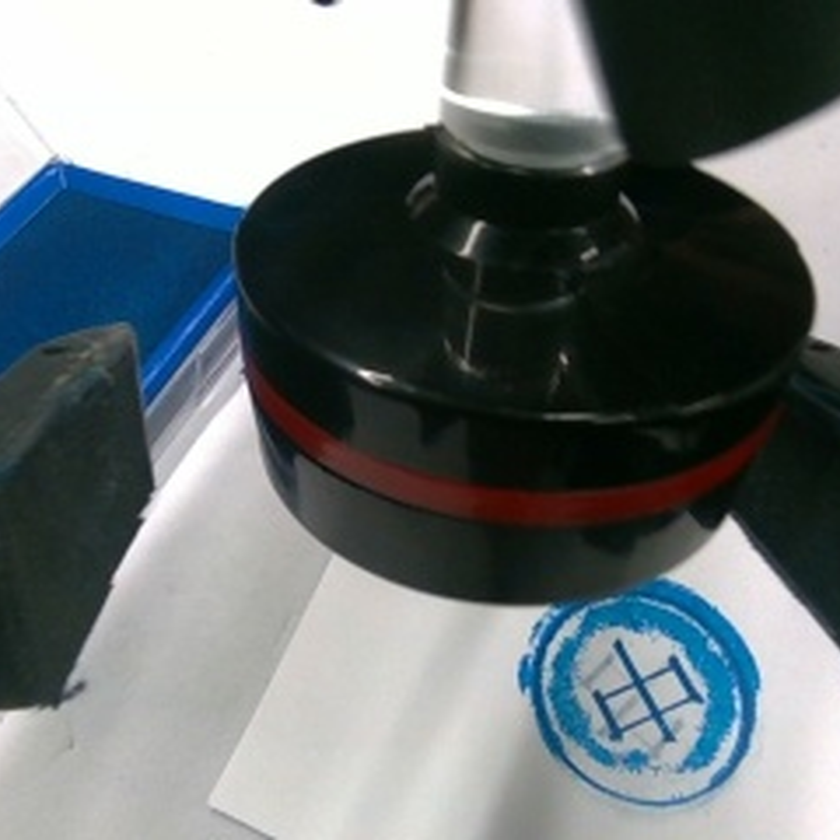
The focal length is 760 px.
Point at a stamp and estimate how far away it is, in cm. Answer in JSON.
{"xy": [638, 673], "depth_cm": 14.5}
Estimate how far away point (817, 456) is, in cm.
7.9
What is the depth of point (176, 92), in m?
0.282
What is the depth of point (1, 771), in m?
0.143
